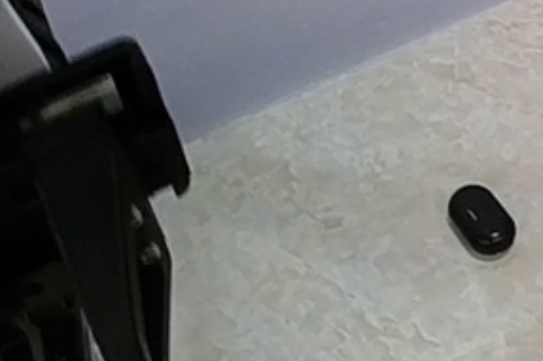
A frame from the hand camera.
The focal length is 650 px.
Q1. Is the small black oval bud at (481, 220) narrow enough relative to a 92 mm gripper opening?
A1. Yes

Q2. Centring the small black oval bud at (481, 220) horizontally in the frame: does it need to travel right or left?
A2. left

